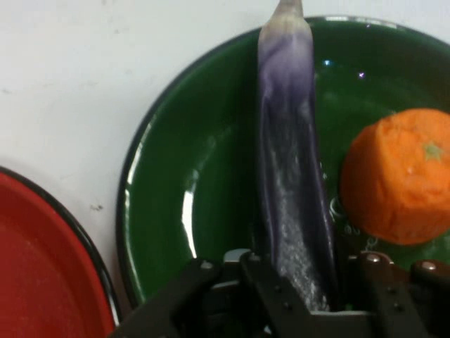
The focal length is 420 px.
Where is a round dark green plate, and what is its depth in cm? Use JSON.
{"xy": [176, 212], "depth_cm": 23.3}
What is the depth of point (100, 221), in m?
0.24
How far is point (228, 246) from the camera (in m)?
0.23
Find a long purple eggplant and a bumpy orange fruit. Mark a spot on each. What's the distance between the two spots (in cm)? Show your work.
Long purple eggplant: pixel (292, 162), depth ~ 17.5 cm
Bumpy orange fruit: pixel (397, 183), depth ~ 18.7 cm
Offset across the image ~ 4.9 cm
Depth offset = 18.7 - 17.5 = 1.2 cm
Distance = sqrt(offset across the image**2 + depth offset**2) = sqrt(4.9**2 + 1.2**2) = 5.0 cm
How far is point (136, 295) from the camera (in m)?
0.20
